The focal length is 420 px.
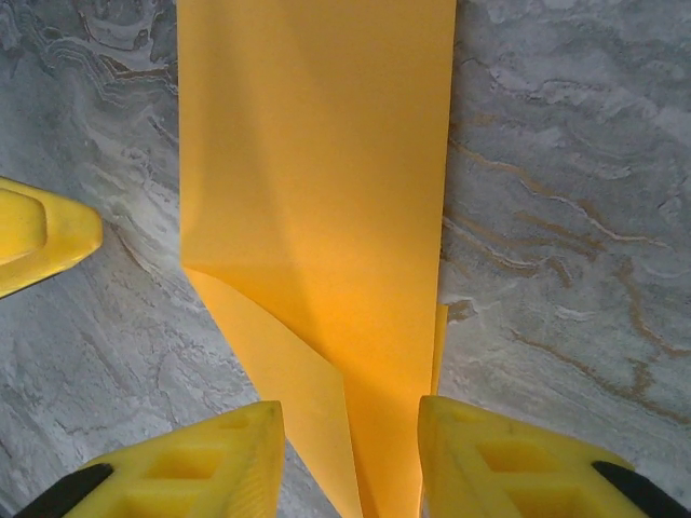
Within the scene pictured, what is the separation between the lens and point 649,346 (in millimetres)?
100

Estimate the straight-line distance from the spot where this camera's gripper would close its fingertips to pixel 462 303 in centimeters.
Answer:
4.7

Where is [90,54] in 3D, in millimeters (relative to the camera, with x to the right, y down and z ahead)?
(-116, -93, 189)

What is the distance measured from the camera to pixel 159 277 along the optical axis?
7.07 inches

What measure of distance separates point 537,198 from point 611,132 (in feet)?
0.072

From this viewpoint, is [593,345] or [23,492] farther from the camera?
[23,492]

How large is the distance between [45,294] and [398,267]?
8.02 inches

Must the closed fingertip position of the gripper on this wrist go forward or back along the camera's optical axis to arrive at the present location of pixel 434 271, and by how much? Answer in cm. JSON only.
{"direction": "forward", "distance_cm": 2.8}

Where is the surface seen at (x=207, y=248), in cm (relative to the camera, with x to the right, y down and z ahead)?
(-5.2, -0.4, 15.8)

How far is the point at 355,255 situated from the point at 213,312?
0.068m

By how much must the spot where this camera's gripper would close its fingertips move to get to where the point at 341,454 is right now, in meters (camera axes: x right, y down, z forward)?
(-0.003, 0.029, 0.046)

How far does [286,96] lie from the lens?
5.20 inches

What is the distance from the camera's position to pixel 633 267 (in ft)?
0.328

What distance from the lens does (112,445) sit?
0.208m

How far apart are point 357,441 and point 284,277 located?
2.30 inches

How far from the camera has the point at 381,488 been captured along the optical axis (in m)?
0.134

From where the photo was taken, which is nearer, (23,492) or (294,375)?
(294,375)

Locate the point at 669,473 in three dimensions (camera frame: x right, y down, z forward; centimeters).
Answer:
(7.7, 5.1, 10.0)

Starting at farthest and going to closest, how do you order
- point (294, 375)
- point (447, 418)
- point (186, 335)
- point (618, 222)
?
point (186, 335) → point (294, 375) → point (618, 222) → point (447, 418)

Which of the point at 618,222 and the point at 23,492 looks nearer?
the point at 618,222

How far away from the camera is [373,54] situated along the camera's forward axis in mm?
118

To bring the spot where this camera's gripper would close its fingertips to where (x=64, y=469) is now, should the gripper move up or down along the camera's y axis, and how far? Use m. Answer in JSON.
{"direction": "down", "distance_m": 0.082}

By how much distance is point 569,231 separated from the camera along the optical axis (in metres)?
0.106

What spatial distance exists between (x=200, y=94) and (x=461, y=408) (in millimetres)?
132

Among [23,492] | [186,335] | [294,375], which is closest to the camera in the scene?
[294,375]

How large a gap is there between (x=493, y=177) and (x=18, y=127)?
0.245 m

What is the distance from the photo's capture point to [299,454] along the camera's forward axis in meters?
0.153
